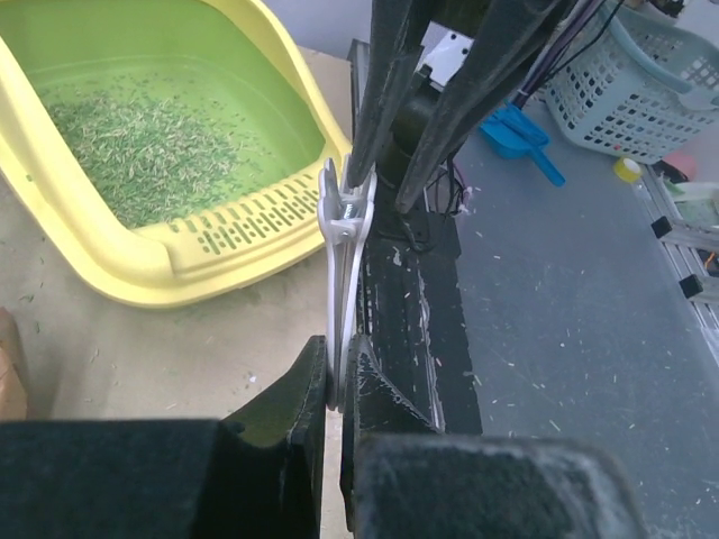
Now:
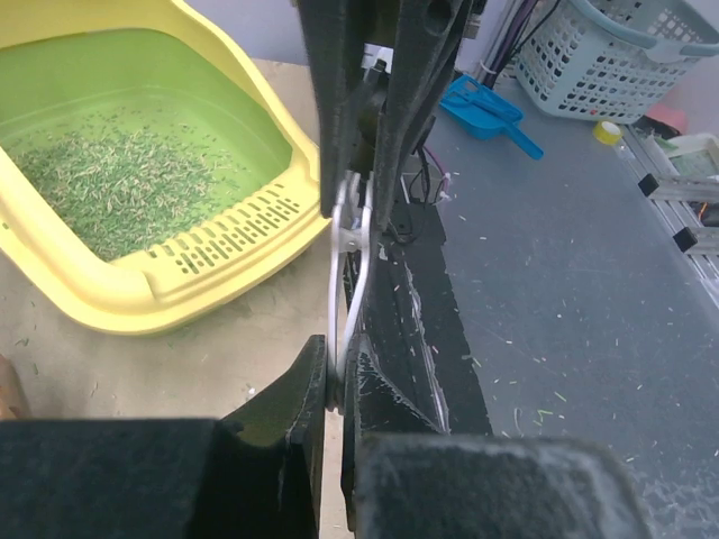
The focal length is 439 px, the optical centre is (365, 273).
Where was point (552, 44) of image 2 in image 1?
[587, 74]
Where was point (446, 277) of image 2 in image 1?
[457, 291]
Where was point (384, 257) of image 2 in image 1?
[398, 262]
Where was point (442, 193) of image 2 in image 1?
[461, 206]
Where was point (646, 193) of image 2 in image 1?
[658, 235]
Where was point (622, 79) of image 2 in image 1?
[651, 119]
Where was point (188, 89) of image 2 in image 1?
[223, 64]
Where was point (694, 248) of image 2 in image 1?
[698, 296]
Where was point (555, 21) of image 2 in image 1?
[594, 53]
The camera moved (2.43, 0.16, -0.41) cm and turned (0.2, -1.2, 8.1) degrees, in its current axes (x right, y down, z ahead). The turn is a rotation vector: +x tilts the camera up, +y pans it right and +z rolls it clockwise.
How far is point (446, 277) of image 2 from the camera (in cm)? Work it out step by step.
In image 1: (457, 291)
Lens distortion: small
Corrected for the turn = (457, 291) rotated by (-0.2, 1.2, -8.1) degrees = (468, 279)
Parallax in x = 468 - 446 = 22 px
Pixels from centre = 468 - 365 = 103 px
Depth = (focal length * move right - pixels from centre * move ahead) / parallax = (439 * 2.43 - 103 * (-0.41)) / 22 = (1066.77 - (-42.23)) / 22 = 1109 / 22 = 50.4 cm
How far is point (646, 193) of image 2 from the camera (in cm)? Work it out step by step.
In image 1: (658, 235)
Lens distortion: small
Corrected for the turn = (658, 235) rotated by (-0.2, 1.2, -8.1) degrees = (663, 194)
Parallax in x = 663 - 646 = 17 px
Pixels from centre = 663 - 365 = 298 px
Depth = (focal length * move right - pixels from centre * move ahead) / parallax = (439 * 2.43 - 298 * (-0.41)) / 17 = (1066.77 - (-122.18)) / 17 = 1188.95 / 17 = 69.9 cm
